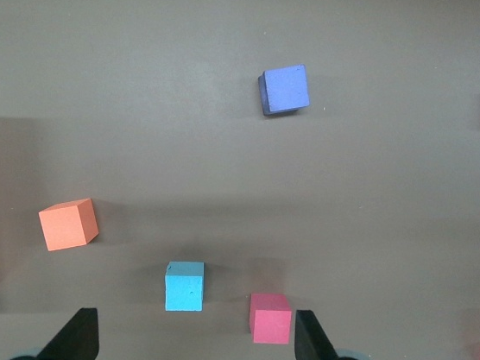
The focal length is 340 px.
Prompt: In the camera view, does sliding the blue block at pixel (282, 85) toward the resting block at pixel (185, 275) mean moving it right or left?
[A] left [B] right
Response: A

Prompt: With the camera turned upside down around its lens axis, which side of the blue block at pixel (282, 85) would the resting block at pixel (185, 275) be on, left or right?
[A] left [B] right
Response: B

